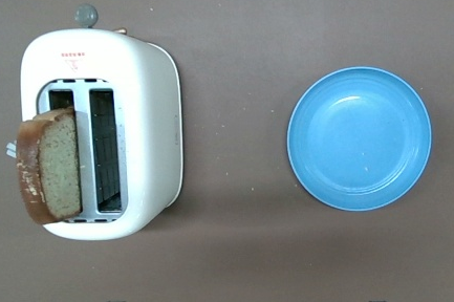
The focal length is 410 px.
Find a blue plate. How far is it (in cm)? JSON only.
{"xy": [359, 130], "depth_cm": 57.1}
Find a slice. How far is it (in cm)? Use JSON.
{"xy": [46, 152], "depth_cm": 36.6}
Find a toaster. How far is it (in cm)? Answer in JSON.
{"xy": [119, 81], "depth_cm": 40.9}
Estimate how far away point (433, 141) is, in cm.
58.0
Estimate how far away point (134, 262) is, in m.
0.60
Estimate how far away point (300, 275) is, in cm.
60.6
